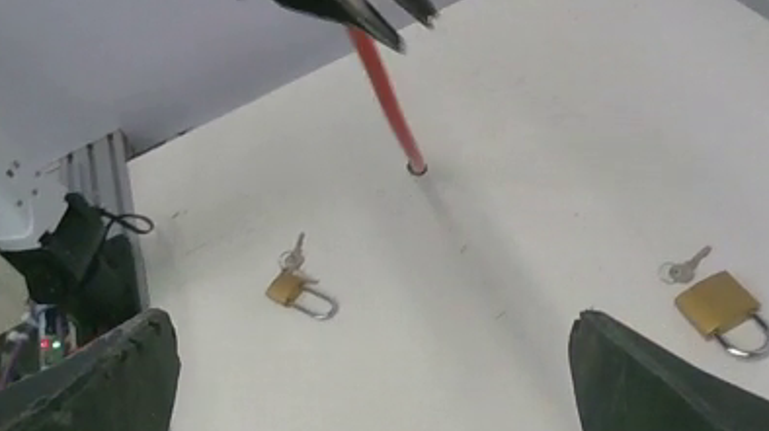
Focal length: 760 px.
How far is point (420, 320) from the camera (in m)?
0.67
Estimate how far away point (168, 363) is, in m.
0.14
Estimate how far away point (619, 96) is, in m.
0.77
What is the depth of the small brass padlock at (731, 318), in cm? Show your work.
Real size ≈ 6.9 cm
Edges: (697, 285), (767, 354)
Size in the image = √((767 − 697)² + (354 − 285)²) = 98 px
Distance from the camera = focal length × real size ÷ size in the image = 760 × 6.9 ÷ 98 = 53.5 cm
